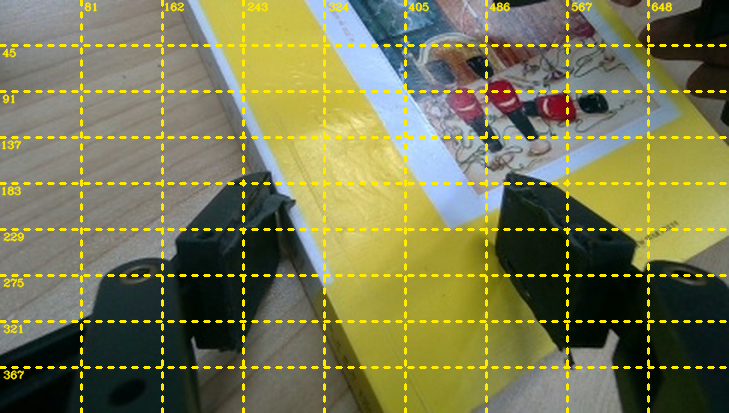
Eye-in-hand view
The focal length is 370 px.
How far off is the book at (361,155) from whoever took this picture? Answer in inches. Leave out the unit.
4.4
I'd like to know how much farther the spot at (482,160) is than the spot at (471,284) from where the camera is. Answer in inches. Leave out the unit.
0.9
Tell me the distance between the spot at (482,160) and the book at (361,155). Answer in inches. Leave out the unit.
1.6
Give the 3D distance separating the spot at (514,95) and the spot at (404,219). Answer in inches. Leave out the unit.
2.8
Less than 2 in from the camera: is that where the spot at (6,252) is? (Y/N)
N
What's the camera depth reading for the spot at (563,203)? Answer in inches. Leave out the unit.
3.1
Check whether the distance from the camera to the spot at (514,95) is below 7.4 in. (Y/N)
Y
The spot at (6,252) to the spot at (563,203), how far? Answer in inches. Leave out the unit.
5.1
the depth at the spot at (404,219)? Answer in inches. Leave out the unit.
4.1
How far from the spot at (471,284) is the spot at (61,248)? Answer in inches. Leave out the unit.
4.1
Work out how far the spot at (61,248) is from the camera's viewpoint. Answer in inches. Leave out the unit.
3.6
